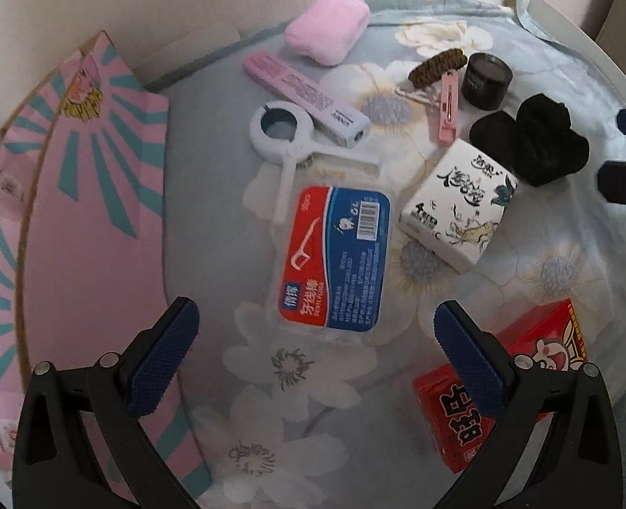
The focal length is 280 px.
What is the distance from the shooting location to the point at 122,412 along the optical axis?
0.165ft

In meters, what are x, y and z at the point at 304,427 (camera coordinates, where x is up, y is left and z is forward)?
(-0.099, 0.005, 0.140)

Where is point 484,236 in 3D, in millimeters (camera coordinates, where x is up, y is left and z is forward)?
(8, -90, 129)

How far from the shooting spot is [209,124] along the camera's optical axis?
21.2cm

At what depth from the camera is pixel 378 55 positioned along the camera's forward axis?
20.9 cm

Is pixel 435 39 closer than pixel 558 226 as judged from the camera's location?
No

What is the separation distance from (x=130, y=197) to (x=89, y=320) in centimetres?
8.9

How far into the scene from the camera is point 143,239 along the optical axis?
0.16 metres

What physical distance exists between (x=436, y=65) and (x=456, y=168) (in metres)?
0.10

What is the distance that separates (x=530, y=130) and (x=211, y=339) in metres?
0.24

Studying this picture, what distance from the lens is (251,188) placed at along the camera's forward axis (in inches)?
7.36

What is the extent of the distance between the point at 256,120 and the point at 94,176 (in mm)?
117

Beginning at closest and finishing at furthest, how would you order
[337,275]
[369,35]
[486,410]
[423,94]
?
1. [486,410]
2. [337,275]
3. [423,94]
4. [369,35]

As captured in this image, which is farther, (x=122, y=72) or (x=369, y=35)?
(x=369, y=35)

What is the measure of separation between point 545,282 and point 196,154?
27.3 cm

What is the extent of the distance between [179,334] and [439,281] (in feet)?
0.44

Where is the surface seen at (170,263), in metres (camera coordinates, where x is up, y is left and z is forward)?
(-0.008, 0.099, 0.181)

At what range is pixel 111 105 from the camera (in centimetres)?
13.9

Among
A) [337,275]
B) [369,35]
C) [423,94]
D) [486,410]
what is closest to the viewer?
[486,410]

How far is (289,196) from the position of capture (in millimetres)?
181

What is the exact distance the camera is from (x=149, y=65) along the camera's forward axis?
19.6 cm

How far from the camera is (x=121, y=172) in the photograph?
5.73 inches

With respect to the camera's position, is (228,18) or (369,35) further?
(369,35)
